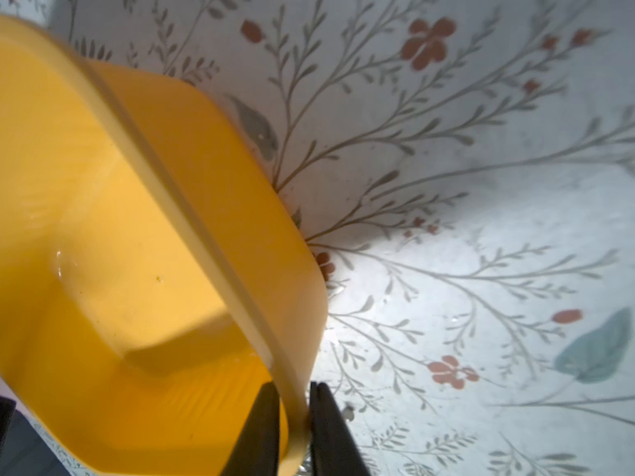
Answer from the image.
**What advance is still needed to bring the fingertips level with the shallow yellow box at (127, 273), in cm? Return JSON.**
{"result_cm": 9.9}

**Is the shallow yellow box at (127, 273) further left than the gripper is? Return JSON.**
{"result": true}

